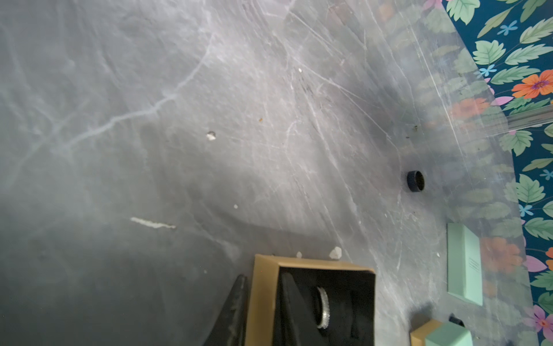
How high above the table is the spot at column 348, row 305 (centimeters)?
1.6

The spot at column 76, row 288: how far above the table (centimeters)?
0.0

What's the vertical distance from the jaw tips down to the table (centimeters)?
1.7

